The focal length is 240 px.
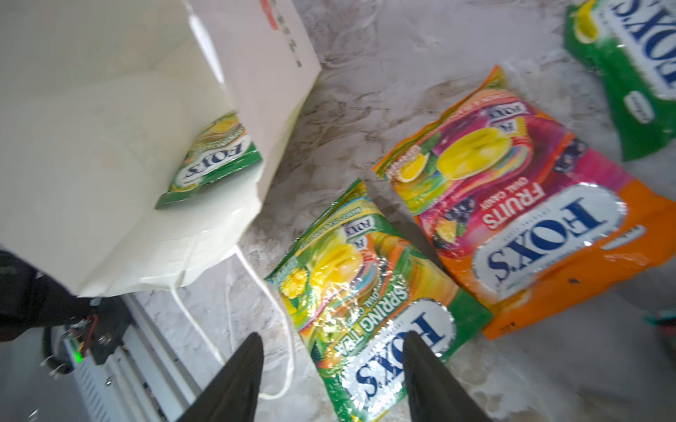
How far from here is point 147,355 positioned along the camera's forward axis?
0.980 feet

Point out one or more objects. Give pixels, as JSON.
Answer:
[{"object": "cord handle", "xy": [289, 340]}]

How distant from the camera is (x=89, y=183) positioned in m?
0.196

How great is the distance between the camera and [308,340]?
200 millimetres

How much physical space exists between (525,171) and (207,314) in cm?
33.8

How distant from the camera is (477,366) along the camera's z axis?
0.174m

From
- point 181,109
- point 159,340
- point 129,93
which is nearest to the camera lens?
point 129,93

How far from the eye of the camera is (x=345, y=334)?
0.188 meters

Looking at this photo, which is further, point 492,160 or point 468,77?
point 468,77

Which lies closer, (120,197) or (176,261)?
(176,261)

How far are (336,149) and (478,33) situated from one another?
7.27 inches

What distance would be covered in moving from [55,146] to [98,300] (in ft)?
0.902

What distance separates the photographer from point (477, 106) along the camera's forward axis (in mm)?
189

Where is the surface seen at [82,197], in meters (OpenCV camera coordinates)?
(-0.199, -0.009, 0.188)

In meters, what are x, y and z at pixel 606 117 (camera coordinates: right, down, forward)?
(0.214, -0.067, 0.184)

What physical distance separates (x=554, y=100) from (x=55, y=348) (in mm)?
716

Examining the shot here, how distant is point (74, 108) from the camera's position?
205 millimetres

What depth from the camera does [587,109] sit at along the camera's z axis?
19.1 cm
